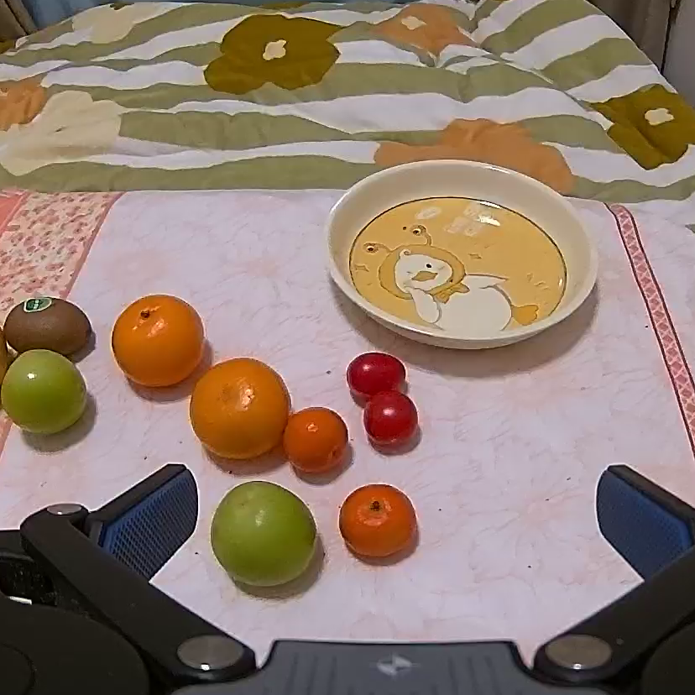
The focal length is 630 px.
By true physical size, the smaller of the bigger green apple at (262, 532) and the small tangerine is the small tangerine.
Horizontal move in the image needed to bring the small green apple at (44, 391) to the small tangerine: right.
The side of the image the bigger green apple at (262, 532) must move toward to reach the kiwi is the left.
